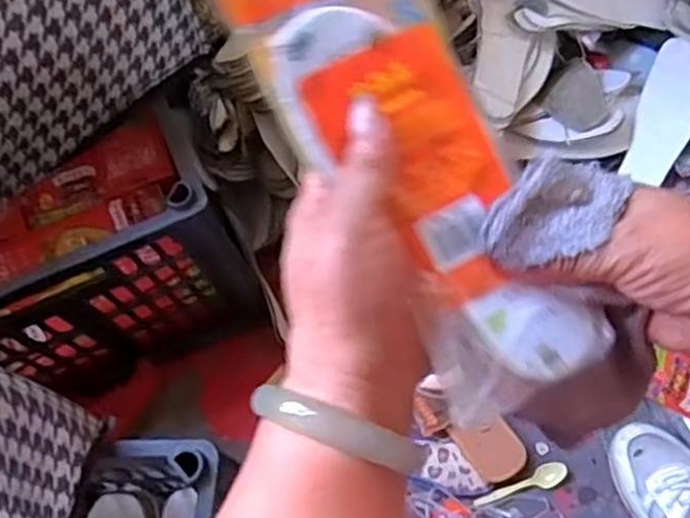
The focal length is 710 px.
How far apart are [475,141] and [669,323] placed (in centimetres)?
11.8

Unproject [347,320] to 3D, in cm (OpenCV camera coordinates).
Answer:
(0.2, 2.4, 27.6)

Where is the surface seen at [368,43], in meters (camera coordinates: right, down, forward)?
(0.012, -0.091, 0.306)

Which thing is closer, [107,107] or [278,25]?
[278,25]

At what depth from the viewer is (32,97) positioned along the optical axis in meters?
0.64

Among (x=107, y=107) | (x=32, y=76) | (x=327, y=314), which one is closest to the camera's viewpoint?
(x=327, y=314)

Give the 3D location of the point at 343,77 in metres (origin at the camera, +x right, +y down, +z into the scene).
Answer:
(0.002, -0.075, 0.304)

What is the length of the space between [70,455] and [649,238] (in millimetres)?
429

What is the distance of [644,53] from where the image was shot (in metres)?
0.85

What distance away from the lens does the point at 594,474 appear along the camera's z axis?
0.76 meters

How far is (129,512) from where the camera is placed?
25.82 inches

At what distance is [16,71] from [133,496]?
37.1cm

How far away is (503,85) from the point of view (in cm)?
80.0

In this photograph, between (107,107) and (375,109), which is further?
(107,107)

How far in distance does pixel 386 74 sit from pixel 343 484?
170mm

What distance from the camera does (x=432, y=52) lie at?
12.26 inches

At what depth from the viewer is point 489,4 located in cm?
85.0

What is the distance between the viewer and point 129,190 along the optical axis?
0.93 meters

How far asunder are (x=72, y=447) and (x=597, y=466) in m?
0.54

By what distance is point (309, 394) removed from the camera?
280 millimetres

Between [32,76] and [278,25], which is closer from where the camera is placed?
[278,25]

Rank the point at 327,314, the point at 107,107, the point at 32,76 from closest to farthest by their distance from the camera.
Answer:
the point at 327,314 → the point at 32,76 → the point at 107,107
